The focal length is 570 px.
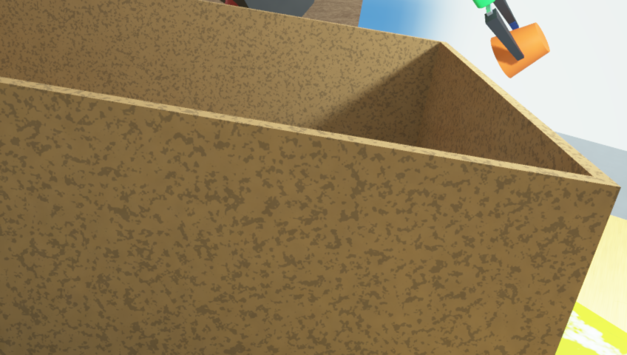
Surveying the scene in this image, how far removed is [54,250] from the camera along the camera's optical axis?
0.244 meters

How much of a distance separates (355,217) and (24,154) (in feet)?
0.448

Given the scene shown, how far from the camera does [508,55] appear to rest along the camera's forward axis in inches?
38.70

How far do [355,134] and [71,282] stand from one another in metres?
0.418

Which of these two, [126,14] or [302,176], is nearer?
[302,176]

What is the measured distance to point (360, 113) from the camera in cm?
61.8

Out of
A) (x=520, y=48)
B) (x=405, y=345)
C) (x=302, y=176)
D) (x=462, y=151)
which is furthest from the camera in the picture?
(x=520, y=48)

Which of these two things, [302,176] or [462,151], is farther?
[462,151]

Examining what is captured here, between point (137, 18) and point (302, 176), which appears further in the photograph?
point (137, 18)

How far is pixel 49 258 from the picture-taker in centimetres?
24.6

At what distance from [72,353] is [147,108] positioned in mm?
127

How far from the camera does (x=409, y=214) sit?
0.230m

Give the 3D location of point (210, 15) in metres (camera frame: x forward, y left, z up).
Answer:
(0.588, 0.107, 0.168)

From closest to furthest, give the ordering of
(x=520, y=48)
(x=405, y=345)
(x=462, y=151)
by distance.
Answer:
(x=405, y=345) < (x=462, y=151) < (x=520, y=48)

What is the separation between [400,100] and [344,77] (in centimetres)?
6.5

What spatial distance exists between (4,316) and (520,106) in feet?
0.974

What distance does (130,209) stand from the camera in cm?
23.5

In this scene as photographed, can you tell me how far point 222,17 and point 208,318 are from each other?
0.408m

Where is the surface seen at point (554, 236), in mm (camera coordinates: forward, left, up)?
(230, -98, -24)

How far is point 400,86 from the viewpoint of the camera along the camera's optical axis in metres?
0.605

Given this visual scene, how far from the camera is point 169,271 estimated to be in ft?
0.805

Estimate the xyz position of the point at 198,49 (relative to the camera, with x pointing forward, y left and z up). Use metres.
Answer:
(0.601, 0.122, 0.136)

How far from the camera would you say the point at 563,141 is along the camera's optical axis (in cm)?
27.5
